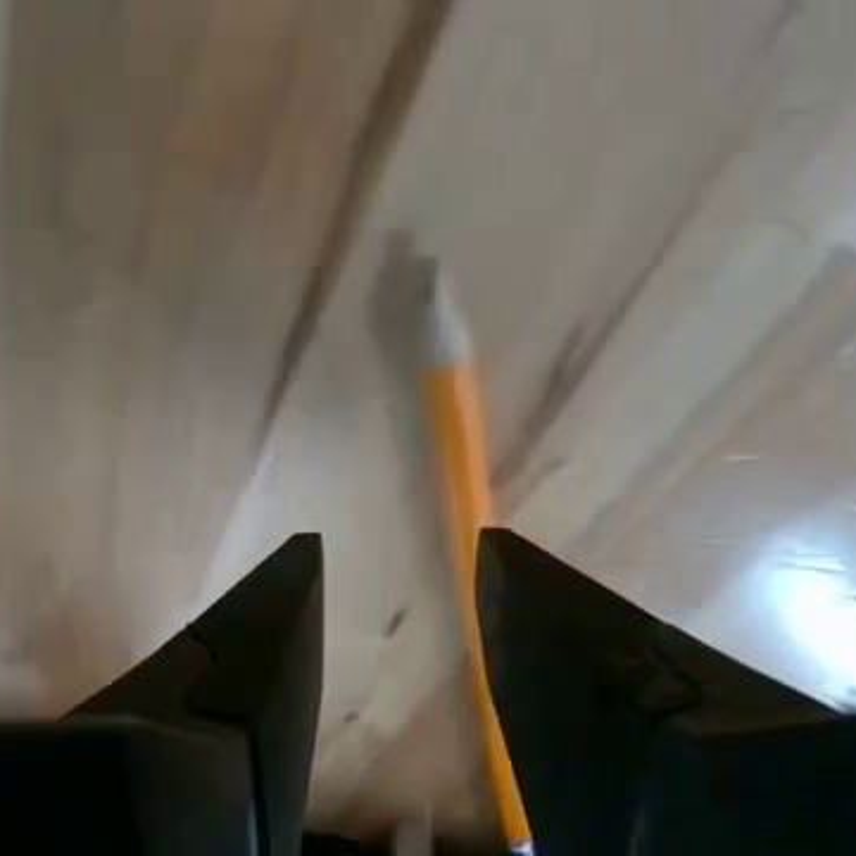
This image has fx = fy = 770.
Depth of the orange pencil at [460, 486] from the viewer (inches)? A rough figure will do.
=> Approx. 5 inches
